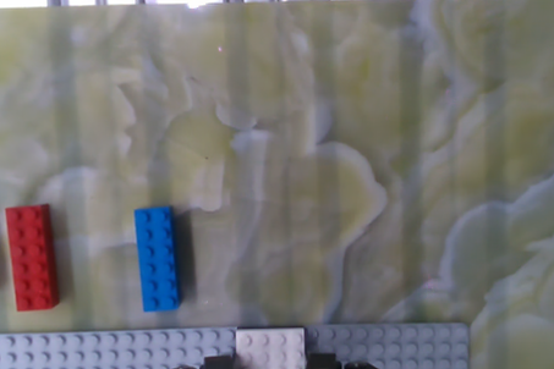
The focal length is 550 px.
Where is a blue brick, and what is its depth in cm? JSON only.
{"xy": [152, 219], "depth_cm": 25.3}
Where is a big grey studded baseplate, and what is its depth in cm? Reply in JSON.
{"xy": [418, 351], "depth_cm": 26.9}
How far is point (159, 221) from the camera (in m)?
0.252
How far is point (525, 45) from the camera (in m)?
0.260
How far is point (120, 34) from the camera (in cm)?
25.5
